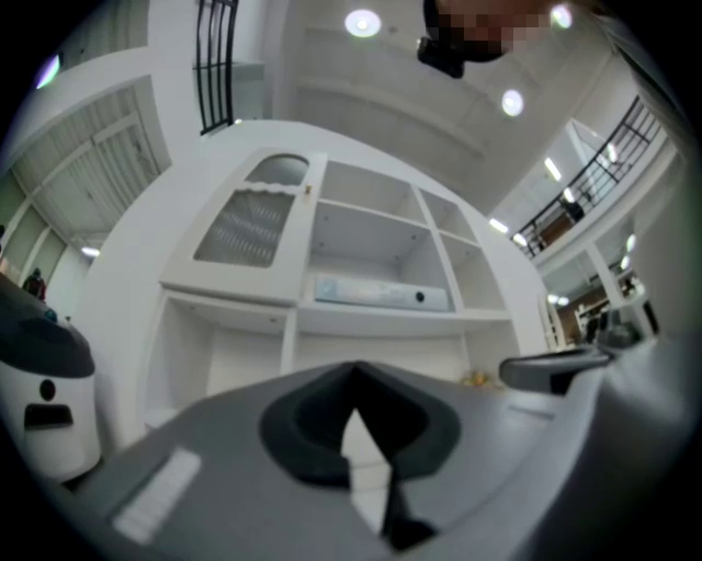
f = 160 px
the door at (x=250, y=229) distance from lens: 0.328m
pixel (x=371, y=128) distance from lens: 3.403m
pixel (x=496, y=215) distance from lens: 4.622m
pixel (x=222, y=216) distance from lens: 0.324m
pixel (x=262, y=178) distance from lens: 0.428m
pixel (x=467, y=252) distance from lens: 0.636m
